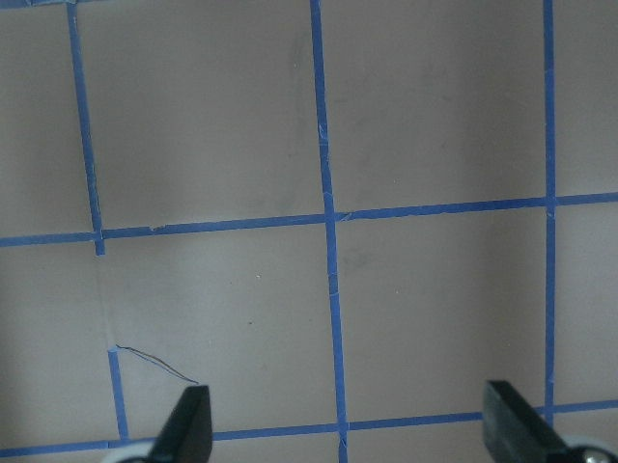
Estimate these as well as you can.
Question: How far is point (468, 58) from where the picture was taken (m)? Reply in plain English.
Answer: Approximately 0.460 m.

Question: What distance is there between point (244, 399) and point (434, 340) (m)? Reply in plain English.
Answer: Somewhere around 0.221 m.

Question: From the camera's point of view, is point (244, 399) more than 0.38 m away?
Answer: Yes.

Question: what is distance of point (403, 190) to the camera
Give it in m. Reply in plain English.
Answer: That's 0.476 m.

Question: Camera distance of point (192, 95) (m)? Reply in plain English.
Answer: Roughly 0.458 m.

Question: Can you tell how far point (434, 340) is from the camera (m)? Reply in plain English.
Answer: Around 0.499 m.

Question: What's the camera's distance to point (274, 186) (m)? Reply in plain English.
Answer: Maybe 0.472 m.

